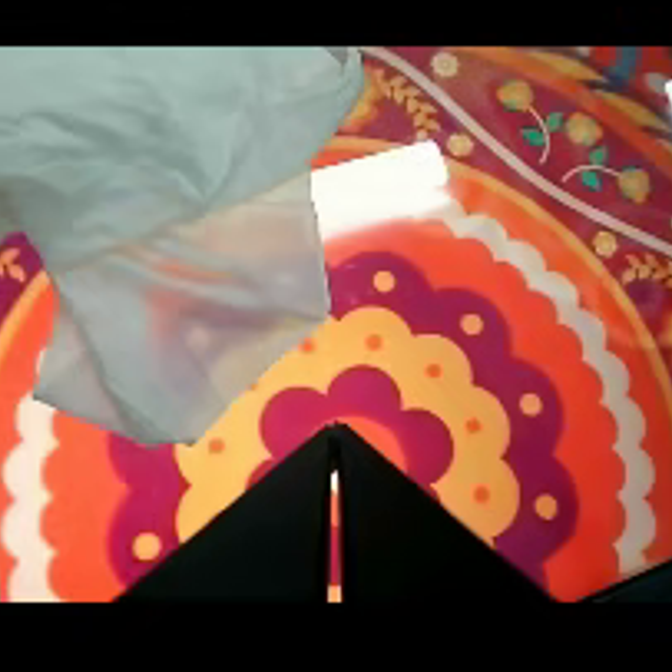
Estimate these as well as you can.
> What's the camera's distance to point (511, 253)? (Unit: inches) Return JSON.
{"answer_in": 22.5}
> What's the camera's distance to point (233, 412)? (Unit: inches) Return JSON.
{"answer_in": 19.7}
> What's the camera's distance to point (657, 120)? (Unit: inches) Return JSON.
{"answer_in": 24.6}
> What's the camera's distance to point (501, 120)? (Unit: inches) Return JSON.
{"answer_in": 23.5}
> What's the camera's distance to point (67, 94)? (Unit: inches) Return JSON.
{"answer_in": 17.9}
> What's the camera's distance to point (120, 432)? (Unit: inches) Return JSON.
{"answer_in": 19.1}
